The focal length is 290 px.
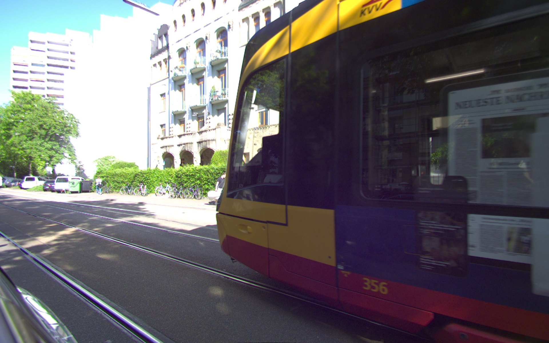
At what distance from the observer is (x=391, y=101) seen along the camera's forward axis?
2.30m

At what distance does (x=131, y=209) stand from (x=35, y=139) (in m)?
36.8

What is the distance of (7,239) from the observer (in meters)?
7.04

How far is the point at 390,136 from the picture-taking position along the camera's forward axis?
226cm

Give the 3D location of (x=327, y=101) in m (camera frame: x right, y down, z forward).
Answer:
(0.78, -0.92, 3.89)

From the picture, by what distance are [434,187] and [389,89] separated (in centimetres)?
81

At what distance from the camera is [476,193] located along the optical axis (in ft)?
6.25

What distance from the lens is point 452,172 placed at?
199 centimetres

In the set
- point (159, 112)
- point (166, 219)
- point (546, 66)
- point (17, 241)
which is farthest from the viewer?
point (159, 112)

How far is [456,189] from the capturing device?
1944 millimetres

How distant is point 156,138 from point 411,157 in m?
34.1

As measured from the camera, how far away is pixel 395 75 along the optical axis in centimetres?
231

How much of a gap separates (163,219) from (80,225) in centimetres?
250

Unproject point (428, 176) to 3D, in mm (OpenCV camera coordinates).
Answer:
(1135, 44, 2049)

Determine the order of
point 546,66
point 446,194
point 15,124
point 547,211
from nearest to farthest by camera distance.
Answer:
point 547,211 → point 446,194 → point 546,66 → point 15,124

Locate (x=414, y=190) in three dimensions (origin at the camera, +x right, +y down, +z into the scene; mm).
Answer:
(1094, 144, 2161)

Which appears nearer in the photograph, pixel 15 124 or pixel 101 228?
pixel 101 228

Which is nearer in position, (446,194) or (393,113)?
(446,194)

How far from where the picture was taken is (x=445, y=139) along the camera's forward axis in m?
1.99

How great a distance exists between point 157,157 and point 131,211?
16.5m

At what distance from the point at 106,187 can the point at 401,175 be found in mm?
29540

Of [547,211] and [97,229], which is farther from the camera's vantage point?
[97,229]

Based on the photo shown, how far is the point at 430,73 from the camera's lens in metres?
2.09
